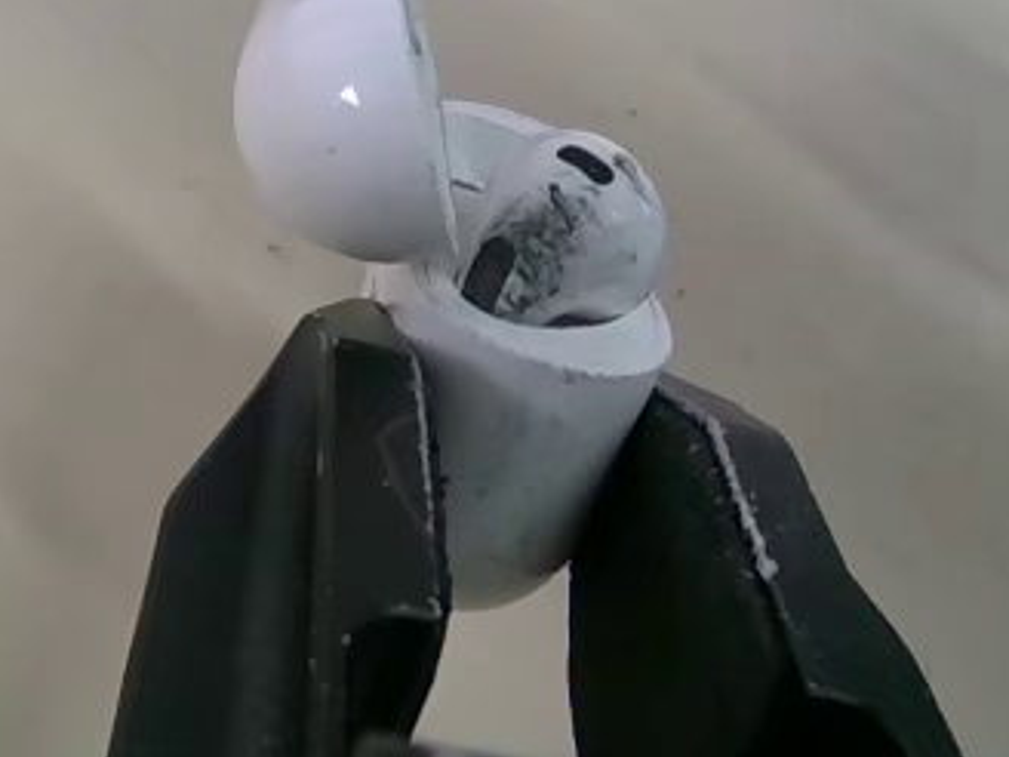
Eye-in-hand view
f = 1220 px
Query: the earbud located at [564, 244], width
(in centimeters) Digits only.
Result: 1.2
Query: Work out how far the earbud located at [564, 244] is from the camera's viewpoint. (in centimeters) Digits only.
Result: 7.9
